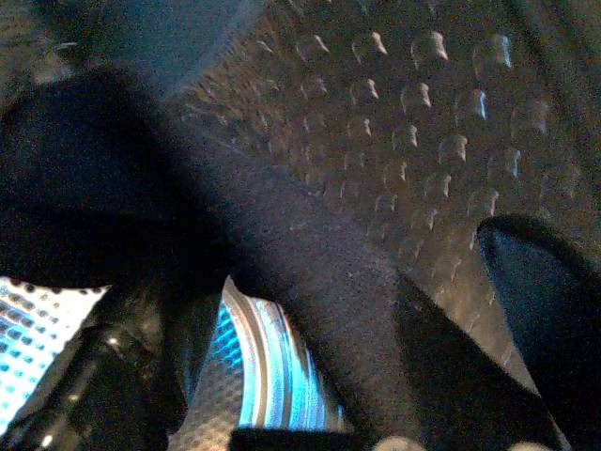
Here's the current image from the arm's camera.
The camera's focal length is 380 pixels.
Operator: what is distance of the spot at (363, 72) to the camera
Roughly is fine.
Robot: Approx. 26 cm.
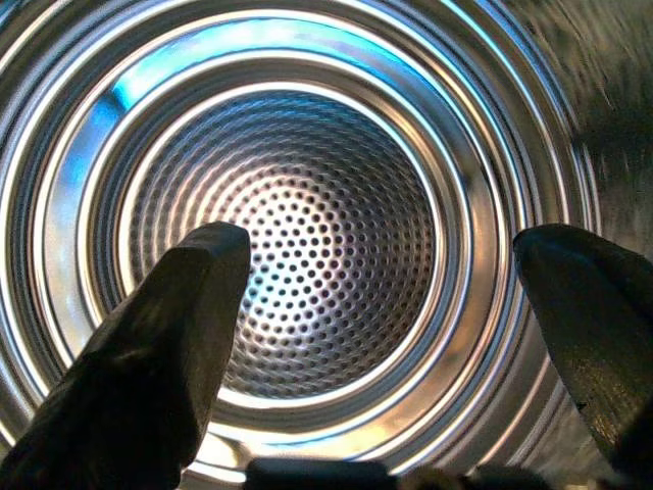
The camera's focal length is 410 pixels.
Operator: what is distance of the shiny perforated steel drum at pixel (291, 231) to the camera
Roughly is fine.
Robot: Approx. 41 cm.
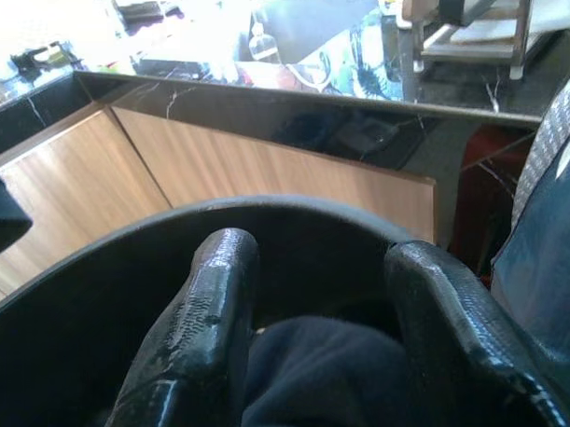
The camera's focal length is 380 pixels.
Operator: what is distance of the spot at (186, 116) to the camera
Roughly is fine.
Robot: Approx. 83 cm.
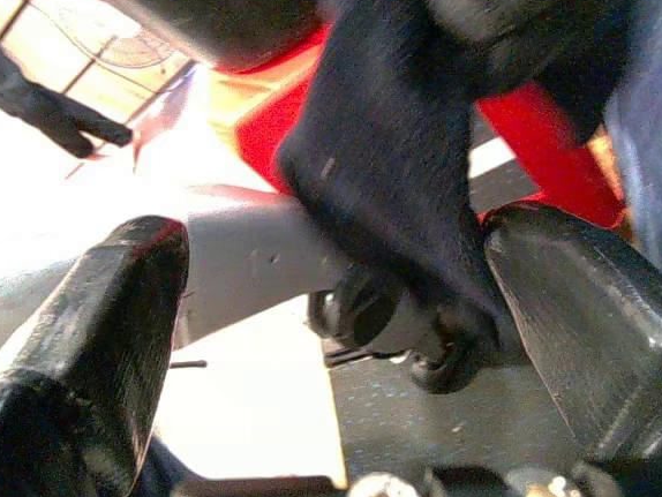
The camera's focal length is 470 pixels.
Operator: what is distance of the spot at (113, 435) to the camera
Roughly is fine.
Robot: Approx. 6 cm.
